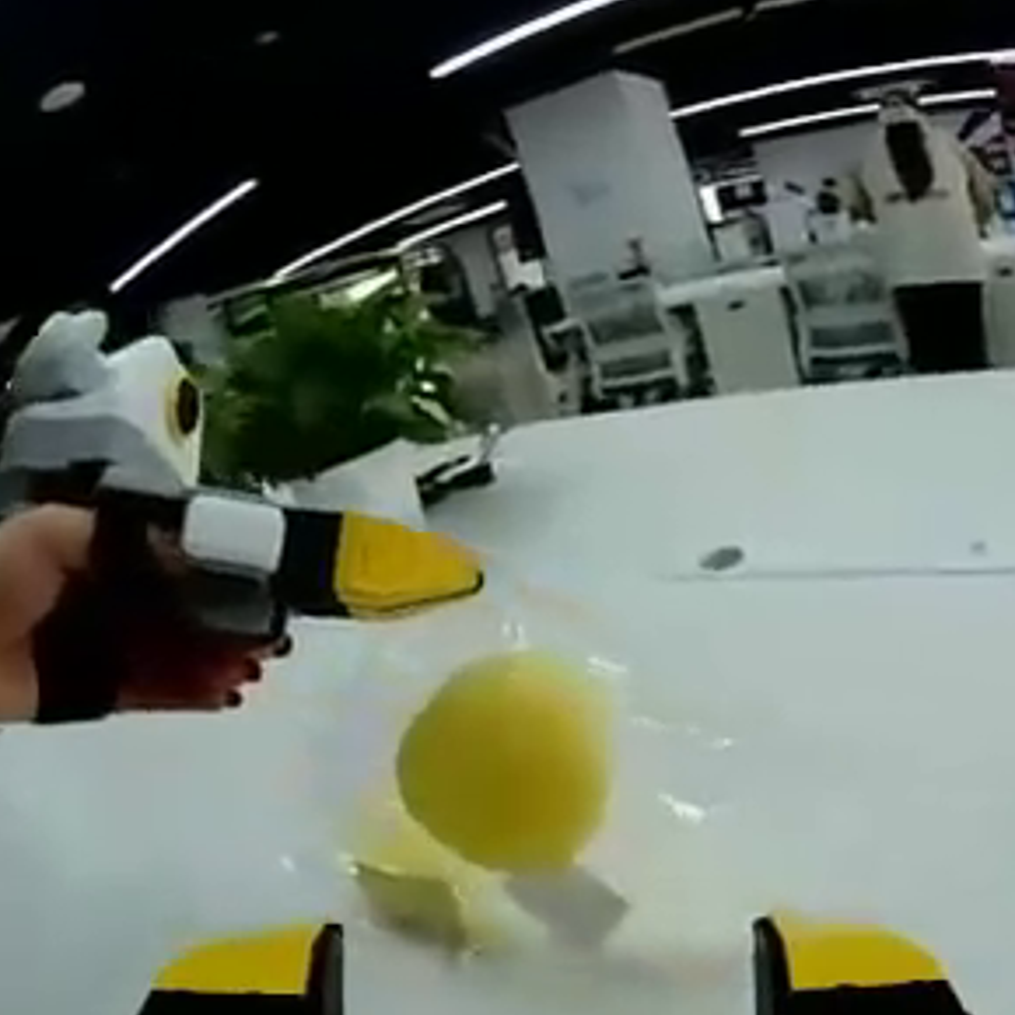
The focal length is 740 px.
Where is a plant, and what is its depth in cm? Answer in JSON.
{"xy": [320, 386], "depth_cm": 75.4}
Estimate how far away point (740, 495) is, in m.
0.729
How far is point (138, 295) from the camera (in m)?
5.245
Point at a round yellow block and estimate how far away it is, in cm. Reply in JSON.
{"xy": [509, 754], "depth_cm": 24.6}
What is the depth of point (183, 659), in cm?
24.4
